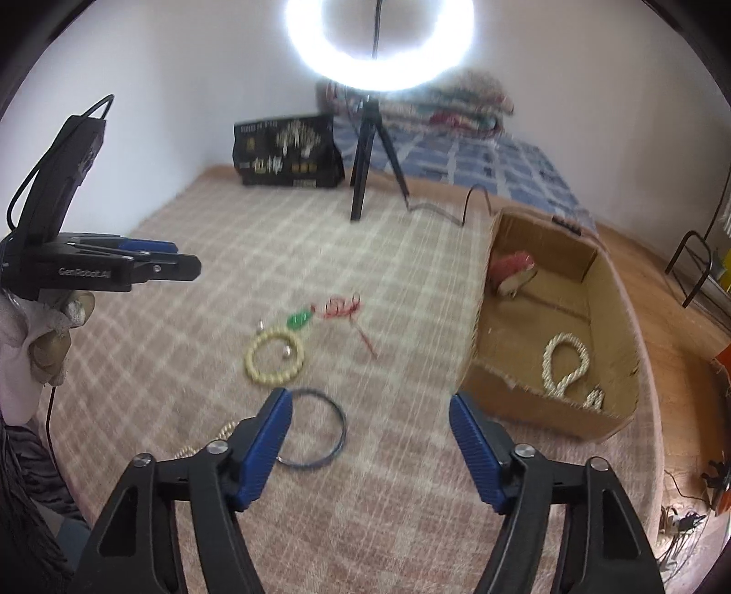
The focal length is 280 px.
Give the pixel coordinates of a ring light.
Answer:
(379, 46)

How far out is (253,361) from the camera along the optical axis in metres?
0.251

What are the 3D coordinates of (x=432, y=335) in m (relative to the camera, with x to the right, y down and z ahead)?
(0.064, 0.017, 0.271)

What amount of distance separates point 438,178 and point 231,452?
2.212ft

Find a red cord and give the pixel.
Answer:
(341, 307)

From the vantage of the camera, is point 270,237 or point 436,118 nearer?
point 270,237

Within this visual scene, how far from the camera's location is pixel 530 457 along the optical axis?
0.217 ft

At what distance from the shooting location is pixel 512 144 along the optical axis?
1025mm

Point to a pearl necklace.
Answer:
(564, 366)

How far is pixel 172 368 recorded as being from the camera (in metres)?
0.242

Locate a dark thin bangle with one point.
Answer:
(320,430)

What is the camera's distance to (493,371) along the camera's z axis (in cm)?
17.2

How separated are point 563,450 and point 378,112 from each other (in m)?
0.492

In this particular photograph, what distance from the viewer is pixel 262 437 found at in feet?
0.261

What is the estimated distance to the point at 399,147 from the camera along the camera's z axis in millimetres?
766

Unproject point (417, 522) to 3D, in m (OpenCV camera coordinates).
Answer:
(0.036, 0.147, 0.161)

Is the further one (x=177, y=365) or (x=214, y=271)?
(x=214, y=271)

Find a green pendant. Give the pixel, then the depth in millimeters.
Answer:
(299, 320), 283 millimeters

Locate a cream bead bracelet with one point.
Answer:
(274, 357)

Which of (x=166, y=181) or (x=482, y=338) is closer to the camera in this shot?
(x=482, y=338)

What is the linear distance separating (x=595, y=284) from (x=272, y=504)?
43.7cm

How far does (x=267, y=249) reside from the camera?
1.207 feet

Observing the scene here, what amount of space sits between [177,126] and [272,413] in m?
0.745
